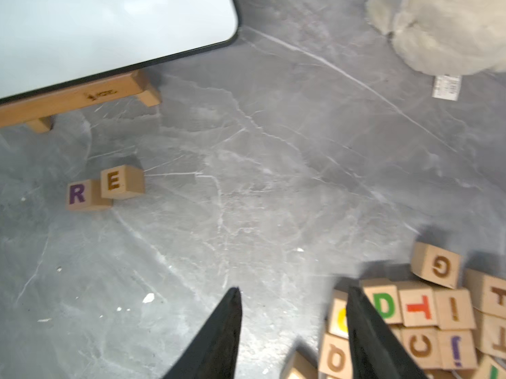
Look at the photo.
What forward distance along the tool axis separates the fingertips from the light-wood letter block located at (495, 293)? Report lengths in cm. 7.5 cm
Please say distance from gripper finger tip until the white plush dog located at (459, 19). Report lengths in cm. 23.9 cm
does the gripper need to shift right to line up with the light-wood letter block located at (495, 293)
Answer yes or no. yes
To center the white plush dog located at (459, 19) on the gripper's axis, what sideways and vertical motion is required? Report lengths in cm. 14.2 cm to the right; 10.8 cm up
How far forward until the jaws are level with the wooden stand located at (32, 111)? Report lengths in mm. 190 mm
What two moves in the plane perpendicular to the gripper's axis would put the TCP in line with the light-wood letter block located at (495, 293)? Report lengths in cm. 18.6 cm to the right; 9.3 cm down
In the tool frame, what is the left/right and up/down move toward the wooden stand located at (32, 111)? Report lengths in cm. 28.2 cm to the left; 2.9 cm up
